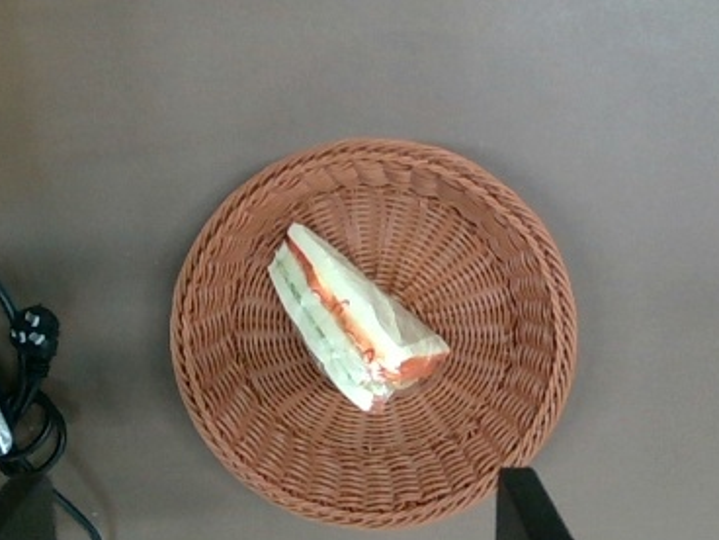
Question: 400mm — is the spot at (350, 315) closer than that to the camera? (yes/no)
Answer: No.

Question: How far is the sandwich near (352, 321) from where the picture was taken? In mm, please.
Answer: Around 499mm.

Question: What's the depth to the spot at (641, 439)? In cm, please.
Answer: Around 61.9cm.

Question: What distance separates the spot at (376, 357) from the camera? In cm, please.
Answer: Around 48.0cm.

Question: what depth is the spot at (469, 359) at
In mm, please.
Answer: Around 594mm.

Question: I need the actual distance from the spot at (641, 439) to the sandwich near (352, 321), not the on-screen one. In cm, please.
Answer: Around 28.2cm.

